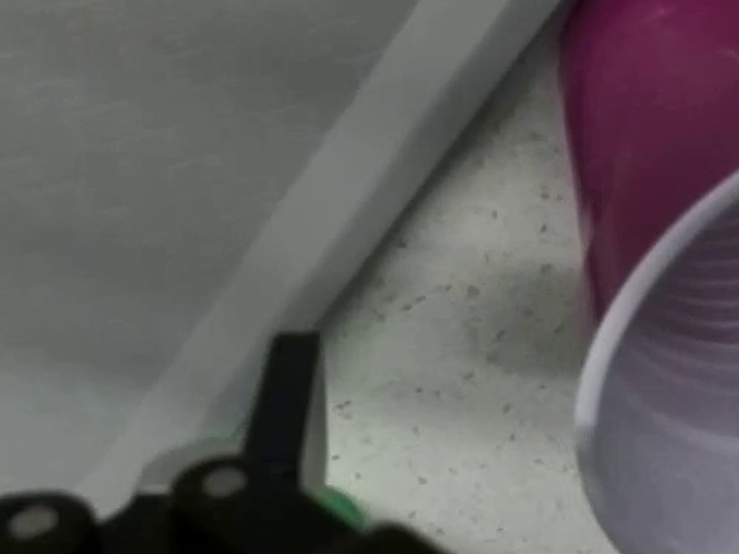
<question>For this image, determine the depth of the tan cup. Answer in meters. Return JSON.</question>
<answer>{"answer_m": null}</answer>
<question>Point to a purple cup, then give the depth in meters. Return JSON.</question>
<answer>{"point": [716, 67], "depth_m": 0.159}</answer>
